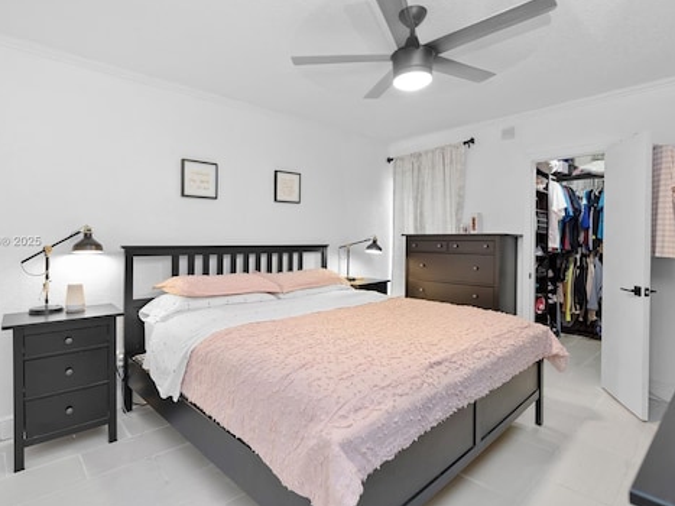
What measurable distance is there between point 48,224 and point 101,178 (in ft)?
1.61

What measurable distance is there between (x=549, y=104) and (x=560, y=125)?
22 cm

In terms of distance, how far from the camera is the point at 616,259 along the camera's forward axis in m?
3.28

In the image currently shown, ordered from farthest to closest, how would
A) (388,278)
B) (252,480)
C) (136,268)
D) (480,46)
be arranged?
(388,278) → (136,268) → (480,46) → (252,480)

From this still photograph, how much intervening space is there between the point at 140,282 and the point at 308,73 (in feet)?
7.05

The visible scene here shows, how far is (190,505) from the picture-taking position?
1.90 m

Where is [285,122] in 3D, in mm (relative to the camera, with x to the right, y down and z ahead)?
(-561, -1383, 3995)

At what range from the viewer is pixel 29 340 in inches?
83.5

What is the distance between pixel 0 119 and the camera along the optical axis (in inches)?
93.5

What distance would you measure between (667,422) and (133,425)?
9.51 feet

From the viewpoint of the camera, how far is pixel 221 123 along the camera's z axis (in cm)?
348

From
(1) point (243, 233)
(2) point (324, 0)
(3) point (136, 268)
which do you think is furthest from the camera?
(1) point (243, 233)

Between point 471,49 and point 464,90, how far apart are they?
848mm

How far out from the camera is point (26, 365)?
212cm

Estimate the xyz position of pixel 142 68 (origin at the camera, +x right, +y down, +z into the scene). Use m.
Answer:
(-1.51, -1.42, 2.84)

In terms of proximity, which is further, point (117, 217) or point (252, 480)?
point (117, 217)

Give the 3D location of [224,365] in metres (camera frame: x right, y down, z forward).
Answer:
(-0.55, 0.54, 1.86)

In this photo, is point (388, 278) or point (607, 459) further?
point (388, 278)

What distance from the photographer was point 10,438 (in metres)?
2.44

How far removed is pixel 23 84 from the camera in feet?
8.03

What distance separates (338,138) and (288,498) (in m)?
3.84

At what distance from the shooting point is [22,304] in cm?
249

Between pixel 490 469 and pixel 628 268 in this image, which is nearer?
pixel 490 469
